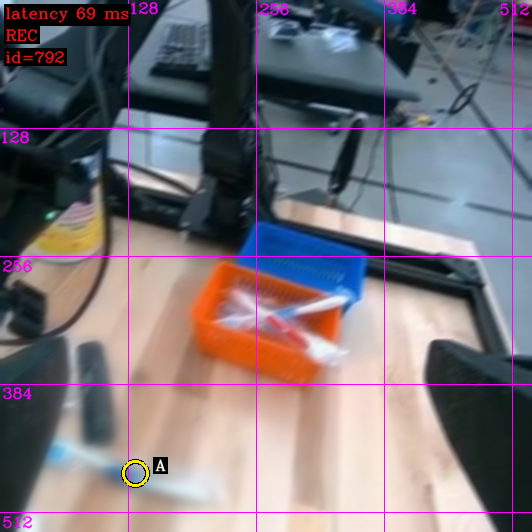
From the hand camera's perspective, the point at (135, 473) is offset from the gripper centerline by 26 cm down.
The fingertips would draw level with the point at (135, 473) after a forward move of 24 cm.
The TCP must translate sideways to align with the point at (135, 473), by 7 cm left.
